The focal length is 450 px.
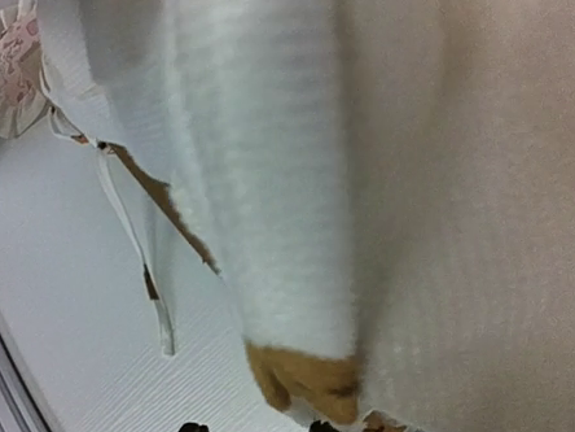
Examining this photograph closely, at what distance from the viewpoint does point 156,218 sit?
0.390 m

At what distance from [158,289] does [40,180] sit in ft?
0.667

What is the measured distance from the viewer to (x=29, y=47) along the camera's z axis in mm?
459

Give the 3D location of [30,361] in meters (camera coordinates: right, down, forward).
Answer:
(-0.243, 0.140, 0.360)

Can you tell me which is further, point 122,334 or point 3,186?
point 3,186

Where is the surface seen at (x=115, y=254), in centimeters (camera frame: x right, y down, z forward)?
(-15.6, 3.6, 38.4)

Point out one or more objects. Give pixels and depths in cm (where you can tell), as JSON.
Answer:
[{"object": "pillow", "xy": [11, 62], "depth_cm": 46.2}, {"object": "quilt", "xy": [466, 161]}]

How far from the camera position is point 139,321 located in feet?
1.169

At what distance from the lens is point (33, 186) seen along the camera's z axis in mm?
435

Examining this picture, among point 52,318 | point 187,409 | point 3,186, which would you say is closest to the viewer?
point 187,409

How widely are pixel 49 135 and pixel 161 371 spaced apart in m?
0.304

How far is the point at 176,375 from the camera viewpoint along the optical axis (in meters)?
0.334

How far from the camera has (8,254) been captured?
0.409 metres

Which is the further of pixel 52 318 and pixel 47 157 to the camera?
pixel 47 157

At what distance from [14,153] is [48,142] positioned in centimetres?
5.4

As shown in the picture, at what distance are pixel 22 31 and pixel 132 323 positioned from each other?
1.336ft

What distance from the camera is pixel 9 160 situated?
1.505 feet

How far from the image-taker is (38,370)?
14.01 inches
